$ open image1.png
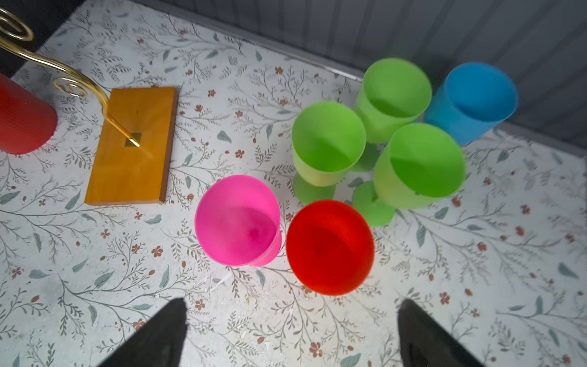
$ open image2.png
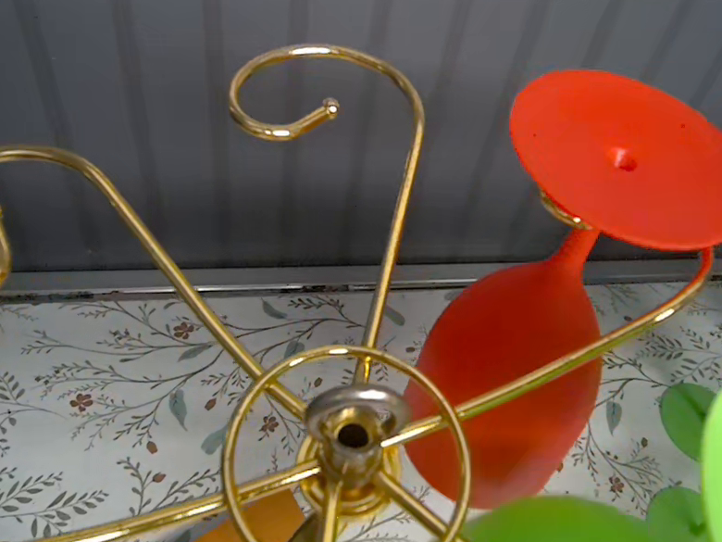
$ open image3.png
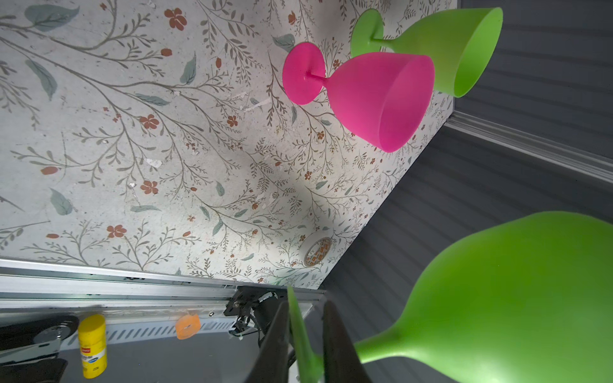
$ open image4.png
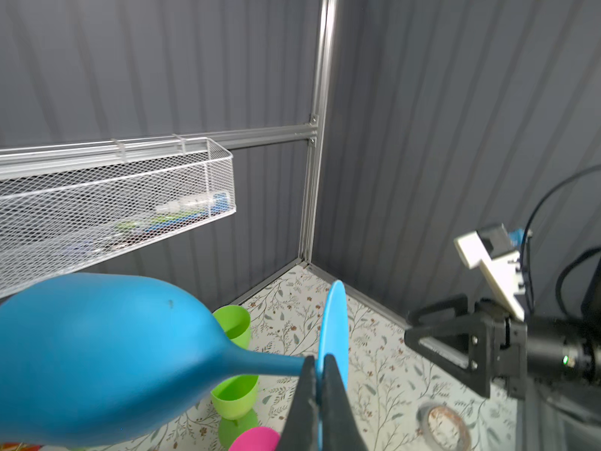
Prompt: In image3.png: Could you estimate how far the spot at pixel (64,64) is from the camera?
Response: 174 millimetres.

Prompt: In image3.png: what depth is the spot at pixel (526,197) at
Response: 596 millimetres.

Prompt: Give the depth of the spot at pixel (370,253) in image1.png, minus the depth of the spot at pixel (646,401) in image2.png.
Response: -322 millimetres.

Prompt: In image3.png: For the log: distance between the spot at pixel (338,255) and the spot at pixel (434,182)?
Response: 401 millimetres.

